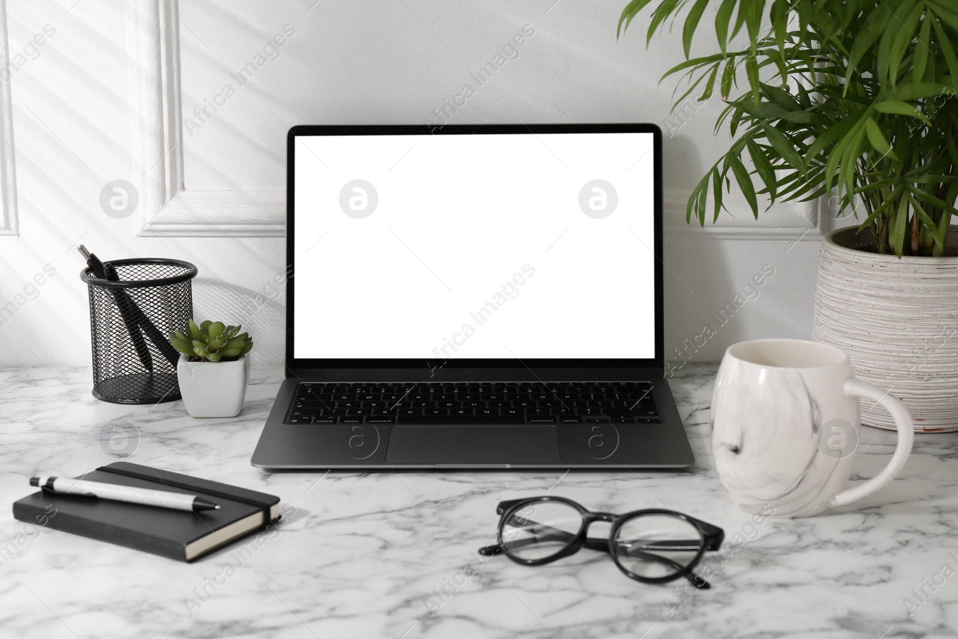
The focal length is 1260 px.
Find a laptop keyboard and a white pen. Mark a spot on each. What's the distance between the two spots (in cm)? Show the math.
Laptop keyboard: pixel (473, 404), depth ≈ 94.7 cm
White pen: pixel (124, 493), depth ≈ 78.5 cm
Gap across the image ≈ 22.1 cm
Depth gap = 94.7 - 78.5 = 16.2 cm
Straight-line distance = √(gap across the image² + depth gap²) = √(22.1² + 16.2²) = 27.4 cm
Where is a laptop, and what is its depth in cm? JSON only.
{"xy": [474, 300], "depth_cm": 102.3}
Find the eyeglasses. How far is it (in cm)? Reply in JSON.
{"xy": [625, 543], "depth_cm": 74.9}
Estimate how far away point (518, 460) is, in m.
0.86
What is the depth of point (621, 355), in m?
1.02
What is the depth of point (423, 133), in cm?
102.6
